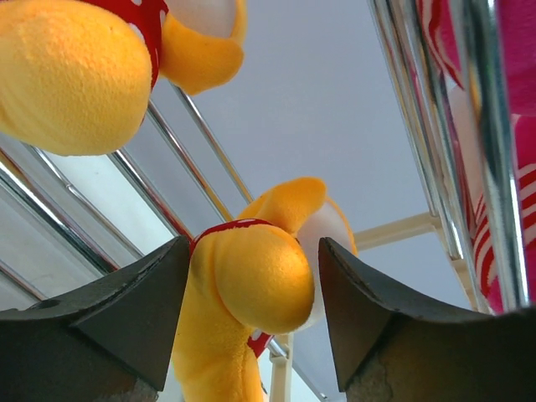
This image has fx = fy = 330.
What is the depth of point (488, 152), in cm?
10.0
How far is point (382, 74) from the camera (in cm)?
39.5
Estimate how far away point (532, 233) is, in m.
0.137
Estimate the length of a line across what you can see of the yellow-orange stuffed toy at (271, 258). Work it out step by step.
Real span: about 12.7 cm
Opposite edges: (182, 385), (324, 184)
Apparent span = sqrt((324 - 182)^2 + (385 - 184)^2) = 246 px
